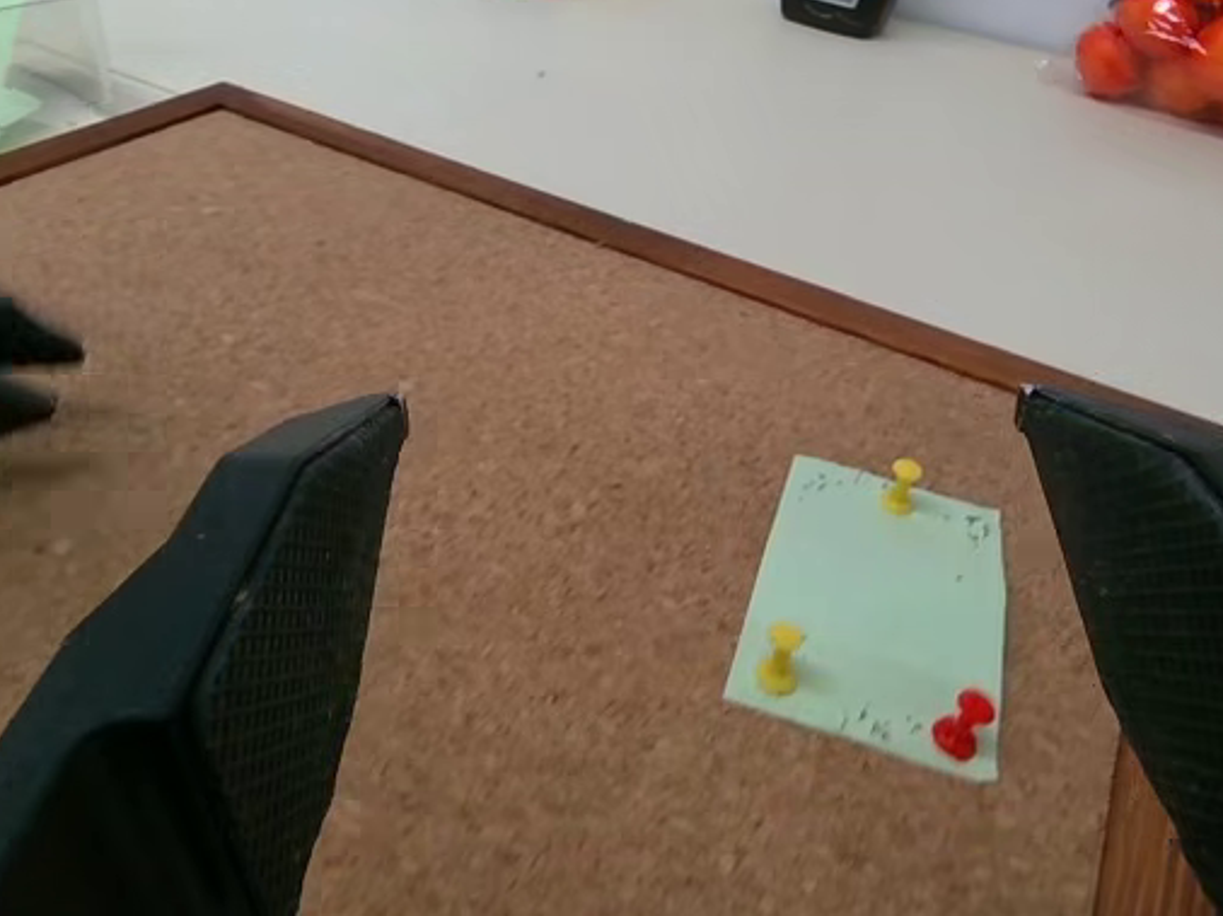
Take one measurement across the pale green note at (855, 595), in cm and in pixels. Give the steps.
Actual span ≈ 5.2 cm
Edge pixels: (759, 566), (1004, 640)
Span in pixels = √((1004 − 759)² + (640 − 566)²) = 256 px
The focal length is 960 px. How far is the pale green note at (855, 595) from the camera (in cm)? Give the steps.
Distance = focal length × actual span ÷ span in pixels = 960 × 5.2 ÷ 256 = 19.5 cm
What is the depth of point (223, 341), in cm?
25.8
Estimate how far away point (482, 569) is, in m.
0.20
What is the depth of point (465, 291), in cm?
29.0
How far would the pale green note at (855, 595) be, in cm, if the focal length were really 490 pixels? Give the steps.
Distance = focal length × actual span ÷ span in pixels = 490 × 5.2 ÷ 256 = 10.0 cm
